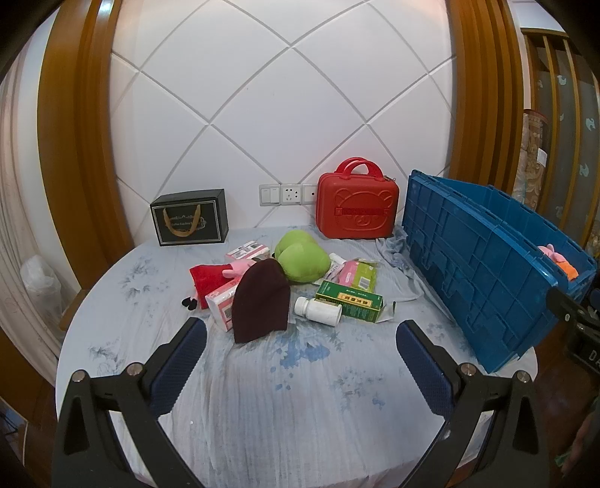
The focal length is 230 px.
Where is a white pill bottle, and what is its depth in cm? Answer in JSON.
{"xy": [319, 310], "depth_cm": 48.3}
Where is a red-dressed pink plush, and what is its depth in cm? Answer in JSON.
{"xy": [214, 276], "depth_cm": 51.4}
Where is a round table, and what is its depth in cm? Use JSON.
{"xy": [263, 394], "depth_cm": 35.6}
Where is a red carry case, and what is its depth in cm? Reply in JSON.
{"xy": [358, 208], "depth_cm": 77.7}
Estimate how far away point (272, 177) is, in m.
0.82
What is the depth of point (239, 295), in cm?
44.4
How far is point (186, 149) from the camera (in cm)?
67.9
